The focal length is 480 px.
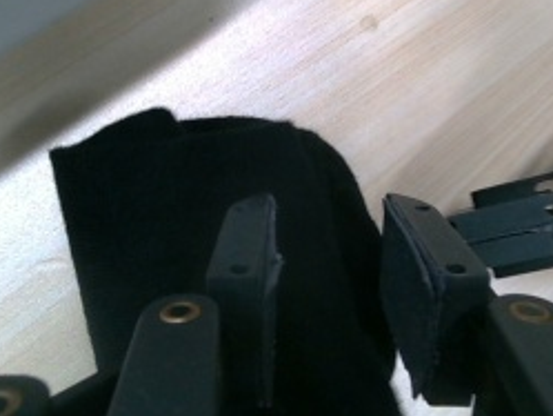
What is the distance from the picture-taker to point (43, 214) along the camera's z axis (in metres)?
0.140

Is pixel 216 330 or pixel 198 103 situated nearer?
pixel 216 330

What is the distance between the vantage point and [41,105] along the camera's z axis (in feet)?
0.460

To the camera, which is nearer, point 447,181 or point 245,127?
point 245,127

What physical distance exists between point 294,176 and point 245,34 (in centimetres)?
5.2

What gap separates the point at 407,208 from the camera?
0.324 feet

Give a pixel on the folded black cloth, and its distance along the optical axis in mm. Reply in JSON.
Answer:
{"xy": [169, 250], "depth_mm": 124}

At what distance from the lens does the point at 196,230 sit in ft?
0.418

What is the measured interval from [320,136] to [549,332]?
10.5 cm

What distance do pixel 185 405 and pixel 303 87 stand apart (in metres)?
0.123

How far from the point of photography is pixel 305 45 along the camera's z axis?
159 millimetres

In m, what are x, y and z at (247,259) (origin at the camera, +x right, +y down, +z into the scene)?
(-0.005, 0.008, 0.079)

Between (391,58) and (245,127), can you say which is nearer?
(245,127)

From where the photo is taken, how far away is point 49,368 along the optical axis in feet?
0.456

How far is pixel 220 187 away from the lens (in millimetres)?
132

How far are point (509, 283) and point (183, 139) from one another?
0.419ft

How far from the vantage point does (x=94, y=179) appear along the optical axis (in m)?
0.128

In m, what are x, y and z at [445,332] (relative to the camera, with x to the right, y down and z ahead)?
(0.027, 0.020, 0.077)
